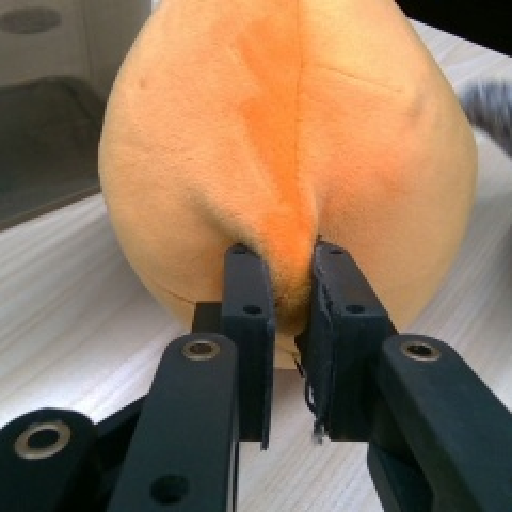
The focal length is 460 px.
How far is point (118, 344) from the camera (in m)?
0.187
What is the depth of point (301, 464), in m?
0.164
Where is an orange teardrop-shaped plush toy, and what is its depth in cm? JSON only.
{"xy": [289, 139], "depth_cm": 11.2}
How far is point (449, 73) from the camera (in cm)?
35.3
